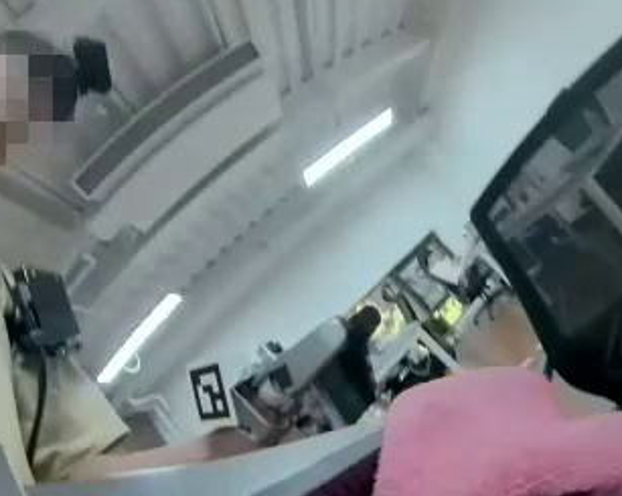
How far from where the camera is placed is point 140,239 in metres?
2.44

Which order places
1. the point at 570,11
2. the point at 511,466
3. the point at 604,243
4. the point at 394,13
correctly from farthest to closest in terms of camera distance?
1. the point at 394,13
2. the point at 570,11
3. the point at 604,243
4. the point at 511,466

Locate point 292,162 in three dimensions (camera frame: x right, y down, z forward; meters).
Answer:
(-0.228, -0.965, 3.581)

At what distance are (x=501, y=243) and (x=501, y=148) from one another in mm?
3158

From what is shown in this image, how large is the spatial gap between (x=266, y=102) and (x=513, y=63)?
2.11 m

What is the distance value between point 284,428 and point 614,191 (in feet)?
1.68

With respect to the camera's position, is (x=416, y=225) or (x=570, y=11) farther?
(x=416, y=225)

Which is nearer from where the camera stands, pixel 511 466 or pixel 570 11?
pixel 511 466

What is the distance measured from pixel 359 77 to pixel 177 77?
1515mm

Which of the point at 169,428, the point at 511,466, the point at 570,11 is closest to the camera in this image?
the point at 511,466

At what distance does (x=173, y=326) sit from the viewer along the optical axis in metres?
3.36

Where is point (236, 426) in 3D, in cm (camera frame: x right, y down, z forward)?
(-7.7, 16.0, 26.7)

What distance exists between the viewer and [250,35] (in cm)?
201.5

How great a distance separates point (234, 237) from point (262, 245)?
540mm

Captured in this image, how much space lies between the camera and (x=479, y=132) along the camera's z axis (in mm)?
3054

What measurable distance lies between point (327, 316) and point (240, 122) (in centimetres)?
258.9

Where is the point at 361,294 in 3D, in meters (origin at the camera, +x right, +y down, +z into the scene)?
(0.640, 0.605, 3.952)

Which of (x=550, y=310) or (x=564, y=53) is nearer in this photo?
(x=550, y=310)

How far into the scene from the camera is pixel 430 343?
1.73 metres

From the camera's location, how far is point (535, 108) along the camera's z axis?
219.3 cm

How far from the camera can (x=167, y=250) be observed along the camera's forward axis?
3.17m

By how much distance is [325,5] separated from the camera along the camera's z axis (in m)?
2.11

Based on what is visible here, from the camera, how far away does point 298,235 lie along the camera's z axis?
146.96 inches
